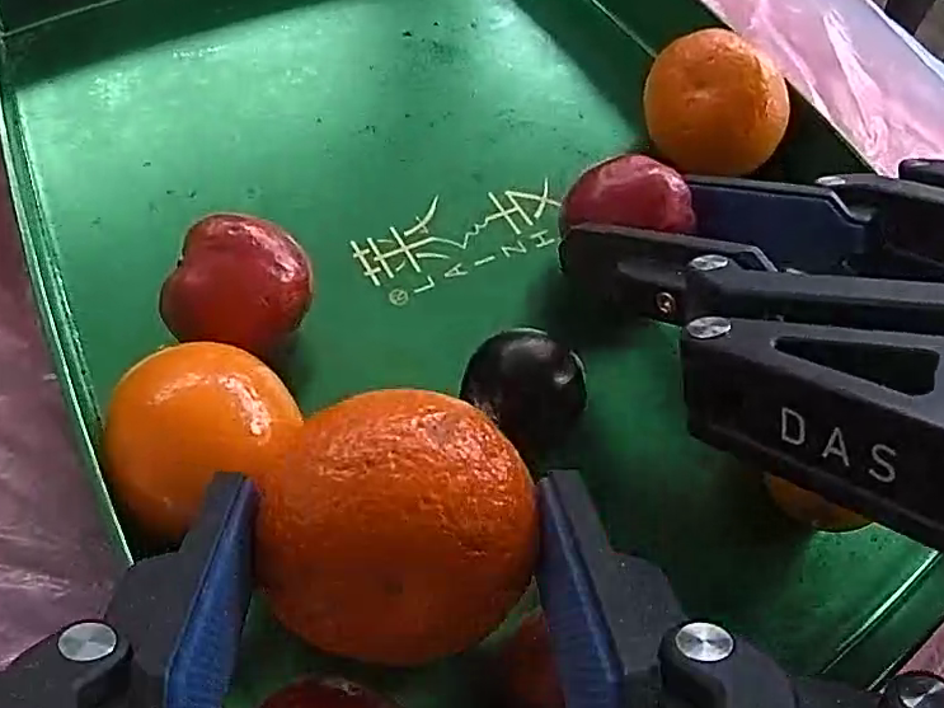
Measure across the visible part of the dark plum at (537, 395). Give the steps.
True size ≈ 2.7 cm
Opposite edges: (485, 342), (572, 431)
Size in pixels = √((572 − 485)² + (431 − 342)²) = 124 px
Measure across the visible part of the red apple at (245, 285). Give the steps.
True size ≈ 3.0 cm
Opposite edges: (175, 268), (310, 302)
Size in pixels = √((310 − 175)² + (302 − 268)²) = 139 px
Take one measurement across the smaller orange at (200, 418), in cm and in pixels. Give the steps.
True size ≈ 3.6 cm
Opposite edges: (111, 485), (268, 368)
Size in pixels = √((268 − 111)² + (485 − 368)²) = 196 px
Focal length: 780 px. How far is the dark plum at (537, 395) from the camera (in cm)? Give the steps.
Distance = focal length × true size ÷ size in pixels = 780 × 2.7 ÷ 124 = 17.0 cm
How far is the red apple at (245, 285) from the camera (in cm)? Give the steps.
Distance = focal length × true size ÷ size in pixels = 780 × 3.0 ÷ 139 = 16.8 cm
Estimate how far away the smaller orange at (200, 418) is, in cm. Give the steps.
Distance = focal length × true size ÷ size in pixels = 780 × 3.6 ÷ 196 = 14.3 cm
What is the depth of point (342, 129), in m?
0.226
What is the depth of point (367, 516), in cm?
10.2
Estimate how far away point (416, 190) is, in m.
0.214
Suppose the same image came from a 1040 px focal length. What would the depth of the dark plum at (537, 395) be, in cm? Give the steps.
Distance = focal length × true size ÷ size in pixels = 1040 × 2.7 ÷ 124 = 22.6 cm
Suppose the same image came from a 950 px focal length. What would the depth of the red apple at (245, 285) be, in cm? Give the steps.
Distance = focal length × true size ÷ size in pixels = 950 × 3.0 ÷ 139 = 20.5 cm
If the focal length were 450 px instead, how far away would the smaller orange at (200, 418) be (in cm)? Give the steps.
Distance = focal length × true size ÷ size in pixels = 450 × 3.6 ÷ 196 = 8.3 cm
